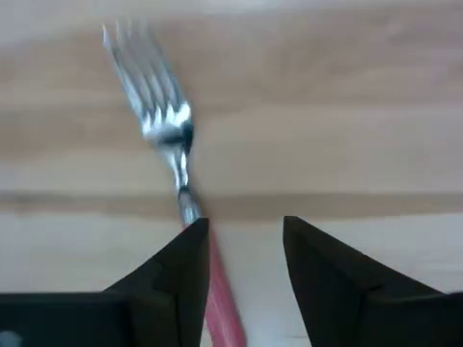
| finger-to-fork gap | 83 mm |
